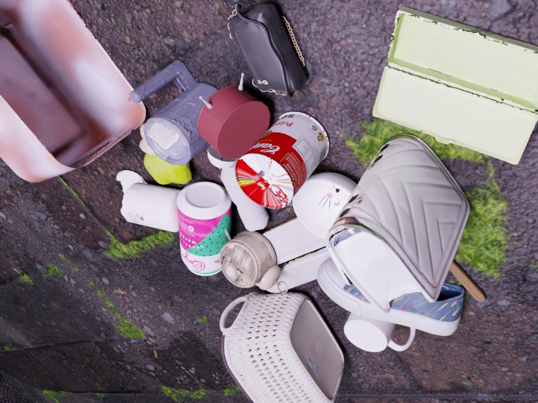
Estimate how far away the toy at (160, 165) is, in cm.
86.5
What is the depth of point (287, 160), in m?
0.667
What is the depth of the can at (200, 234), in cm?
90.5
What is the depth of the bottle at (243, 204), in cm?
84.1
